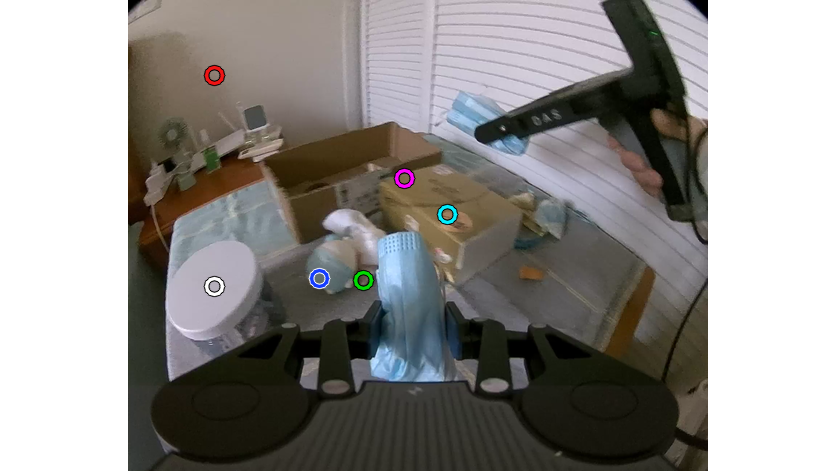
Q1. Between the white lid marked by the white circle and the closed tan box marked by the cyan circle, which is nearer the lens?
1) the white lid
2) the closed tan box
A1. 1) the white lid

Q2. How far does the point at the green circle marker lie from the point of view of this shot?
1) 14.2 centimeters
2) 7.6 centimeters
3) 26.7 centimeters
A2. 3) 26.7 centimeters

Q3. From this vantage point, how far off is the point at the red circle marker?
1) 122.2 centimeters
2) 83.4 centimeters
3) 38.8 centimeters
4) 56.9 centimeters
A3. 4) 56.9 centimeters

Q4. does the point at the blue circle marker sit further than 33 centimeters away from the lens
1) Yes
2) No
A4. 2) No

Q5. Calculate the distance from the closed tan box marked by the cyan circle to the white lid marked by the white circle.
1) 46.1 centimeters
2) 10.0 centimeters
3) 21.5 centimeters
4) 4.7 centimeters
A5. 3) 21.5 centimeters

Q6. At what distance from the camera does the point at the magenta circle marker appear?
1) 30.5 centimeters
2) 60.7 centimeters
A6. 1) 30.5 centimeters

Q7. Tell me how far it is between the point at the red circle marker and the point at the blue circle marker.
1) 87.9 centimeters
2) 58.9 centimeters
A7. 1) 87.9 centimeters

